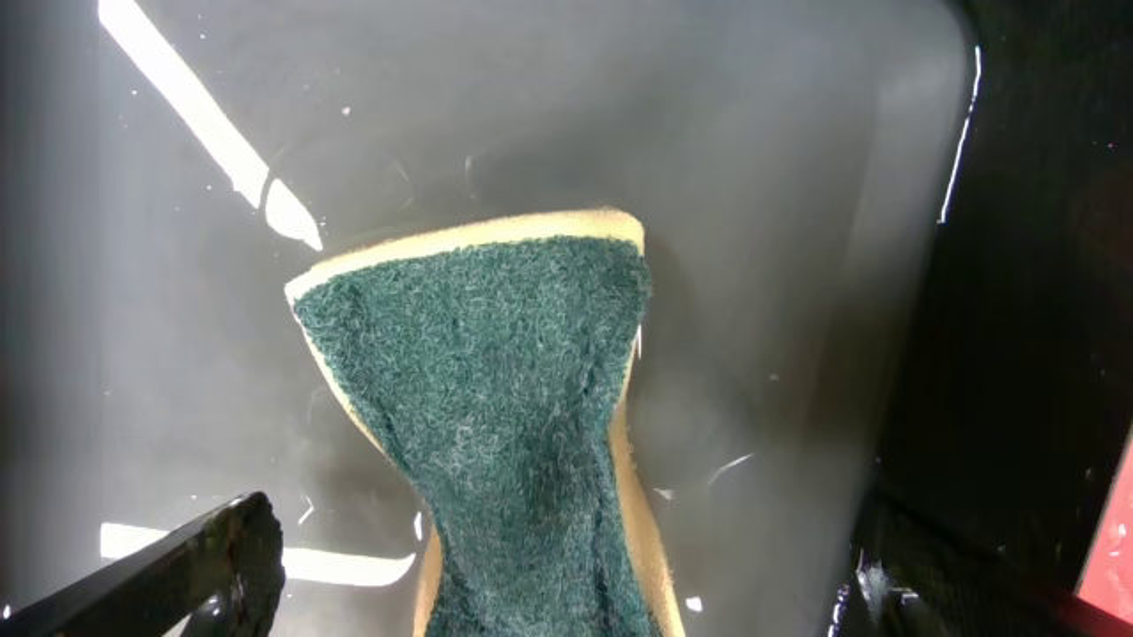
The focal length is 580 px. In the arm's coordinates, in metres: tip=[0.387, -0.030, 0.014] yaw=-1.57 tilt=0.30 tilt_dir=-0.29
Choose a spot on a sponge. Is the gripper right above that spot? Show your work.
Sponge: at (470, 321)
Spot straight below the gripper: (562, 523)
Gap right in the picture ≈ -0.014 m
Gap up in the picture ≈ 0.034 m
Picture right, in the arm's axes = (cos(yaw), sin(yaw)) = (cos(-1.57), sin(-1.57)) = (0.001, -1.000)
Picture up, in the arm's axes = (-sin(yaw), cos(yaw)) = (1.000, 0.001)
Move = gap right × picture right + gap up × picture up = -0.014 × (0.001, -1.000) + 0.034 × (1.000, 0.001) = (0.034, 0.014) m
Goal = tip + move = (0.387, -0.030) + (0.034, 0.014) = (0.421, -0.016) m
Length of the move = √(0.034² + 0.014²) = 0.037 m
Lined up (within 0.02 m)? 0.037 ≥ 0.02, so no
